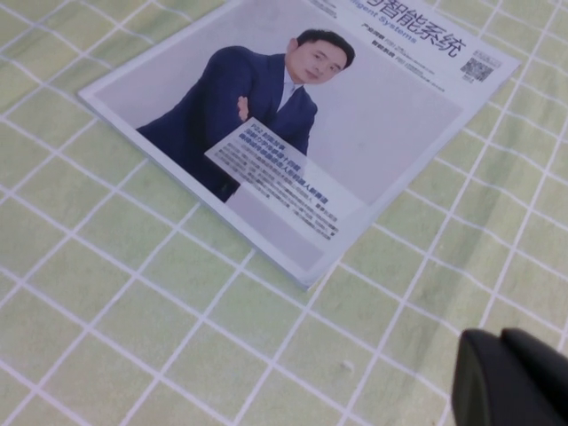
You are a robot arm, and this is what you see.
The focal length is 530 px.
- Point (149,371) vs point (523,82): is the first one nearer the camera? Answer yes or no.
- Yes.
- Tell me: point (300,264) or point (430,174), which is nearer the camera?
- Point (300,264).
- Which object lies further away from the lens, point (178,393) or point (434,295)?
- Point (434,295).
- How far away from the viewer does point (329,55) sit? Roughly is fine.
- About 44 centimetres.
